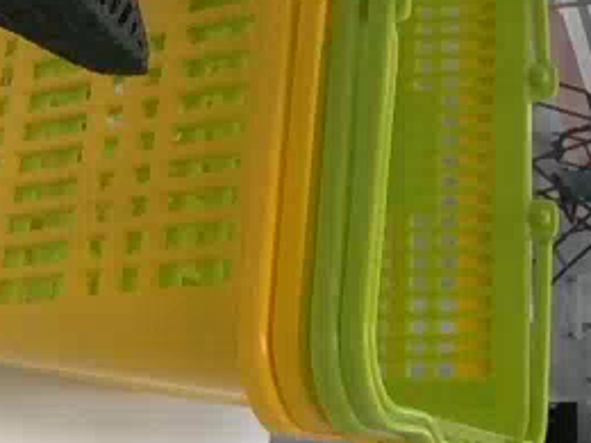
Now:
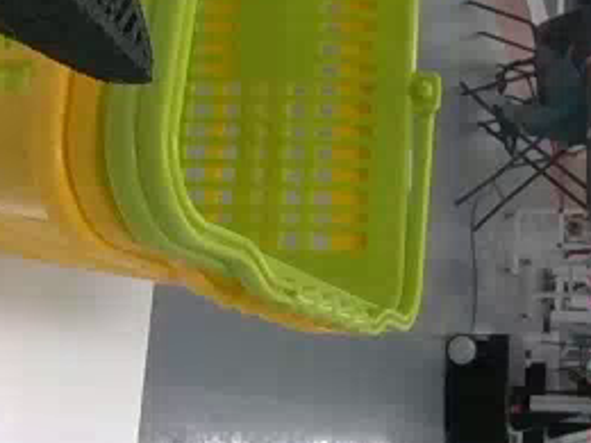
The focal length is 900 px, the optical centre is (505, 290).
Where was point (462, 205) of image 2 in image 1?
hidden
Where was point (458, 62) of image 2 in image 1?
hidden
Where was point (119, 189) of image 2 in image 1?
[323, 386]
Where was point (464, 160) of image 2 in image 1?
hidden
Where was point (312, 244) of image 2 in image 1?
[439, 372]
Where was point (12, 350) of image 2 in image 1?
out of view
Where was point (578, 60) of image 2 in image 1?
out of view
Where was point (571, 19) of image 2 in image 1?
out of view
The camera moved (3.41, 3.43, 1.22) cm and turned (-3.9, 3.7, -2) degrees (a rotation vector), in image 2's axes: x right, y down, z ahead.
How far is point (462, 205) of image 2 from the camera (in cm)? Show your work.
Match in image 1: hidden, so can't triangulate
Depth: about 491.2 cm
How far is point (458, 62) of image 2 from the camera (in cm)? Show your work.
Match in image 1: hidden, so can't triangulate
Depth: about 485.5 cm
